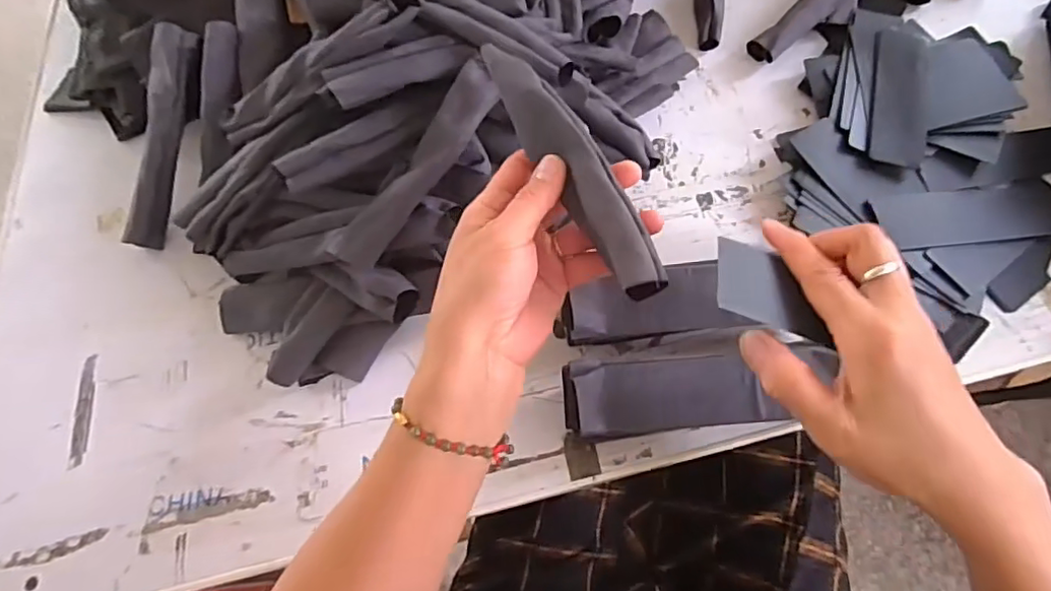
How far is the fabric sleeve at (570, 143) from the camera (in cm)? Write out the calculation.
Opposite edges: (487, 44), (663, 289)
Physical size ~ 17.3 cm
Apparent size = sqrt((663 - 487)**2 + (289 - 44)**2) = 302 px
Focal length ~ 600 px
Distance = focal length * physical size / apparent size = 600 * 17.3 / 302 = 34.4 cm
